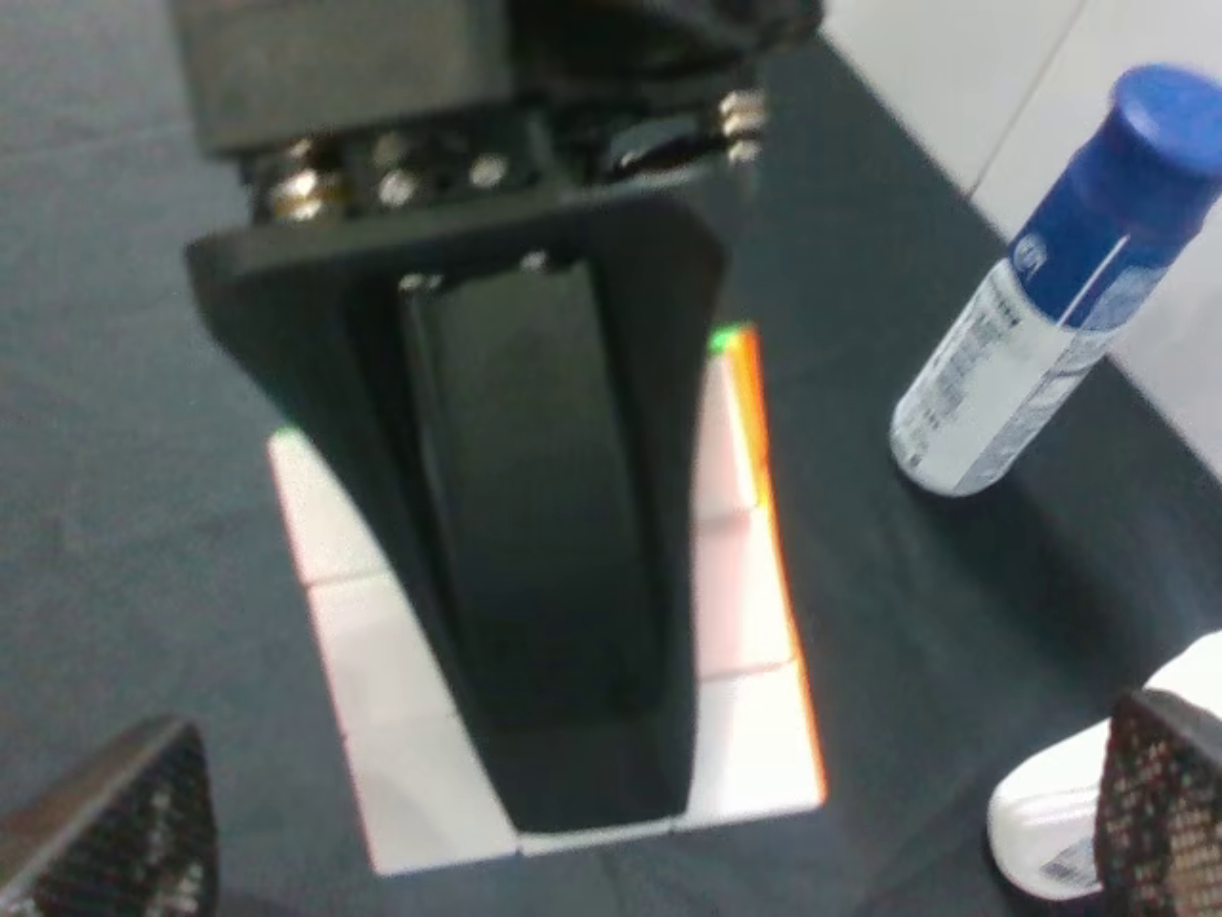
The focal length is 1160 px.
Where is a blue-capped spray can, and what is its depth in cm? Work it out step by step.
Position in the image: (1041, 316)
Endpoints: (1010, 244), (1125, 322)
Size in the image = sqrt((1125 - 1010)**2 + (322 - 244)**2) = 139 px
True size ~ 4.4 cm
Depth = focal length * true size / size in the image = 1160 * 4.4 / 139 = 36.7 cm
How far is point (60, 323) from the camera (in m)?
0.43
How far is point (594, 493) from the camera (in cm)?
12.2
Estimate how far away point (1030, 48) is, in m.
0.50
